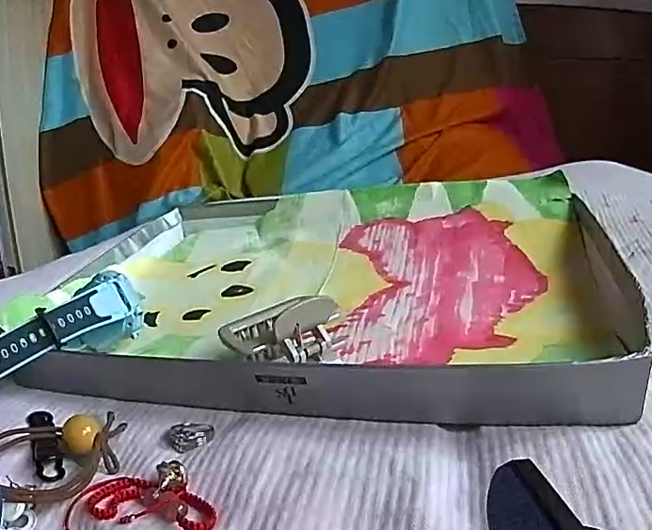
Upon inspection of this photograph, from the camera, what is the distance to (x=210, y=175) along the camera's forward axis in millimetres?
1358

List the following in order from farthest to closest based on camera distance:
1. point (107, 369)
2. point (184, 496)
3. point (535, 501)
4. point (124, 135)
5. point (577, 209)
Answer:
point (124, 135)
point (577, 209)
point (107, 369)
point (184, 496)
point (535, 501)

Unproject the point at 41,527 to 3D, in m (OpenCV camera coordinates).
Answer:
(-0.108, 0.103, 0.189)

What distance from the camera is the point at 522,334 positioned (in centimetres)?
30.4

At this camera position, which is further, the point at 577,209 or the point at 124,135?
the point at 124,135

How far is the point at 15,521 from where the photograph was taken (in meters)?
0.188

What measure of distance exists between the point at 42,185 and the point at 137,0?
1.886ft

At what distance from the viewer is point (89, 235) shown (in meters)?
1.406

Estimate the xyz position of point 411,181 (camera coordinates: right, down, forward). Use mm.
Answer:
(189, -182, 1248)

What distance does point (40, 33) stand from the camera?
1354mm

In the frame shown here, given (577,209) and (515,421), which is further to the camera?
(577,209)

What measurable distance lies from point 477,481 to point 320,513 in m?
0.060

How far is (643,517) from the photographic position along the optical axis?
6.14 inches

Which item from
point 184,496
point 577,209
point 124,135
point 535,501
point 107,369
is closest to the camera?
point 535,501

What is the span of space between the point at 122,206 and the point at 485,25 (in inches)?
41.61

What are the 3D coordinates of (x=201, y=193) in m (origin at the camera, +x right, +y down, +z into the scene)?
(-0.292, -0.172, 1.346)

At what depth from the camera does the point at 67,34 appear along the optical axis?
138.2 cm

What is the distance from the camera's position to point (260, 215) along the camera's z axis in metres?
0.500

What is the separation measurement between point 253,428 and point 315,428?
0.090 feet

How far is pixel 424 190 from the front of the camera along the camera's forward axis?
0.457 meters

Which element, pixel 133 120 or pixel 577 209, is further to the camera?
pixel 133 120

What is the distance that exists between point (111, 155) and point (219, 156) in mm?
277

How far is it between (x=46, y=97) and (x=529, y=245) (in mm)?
1405
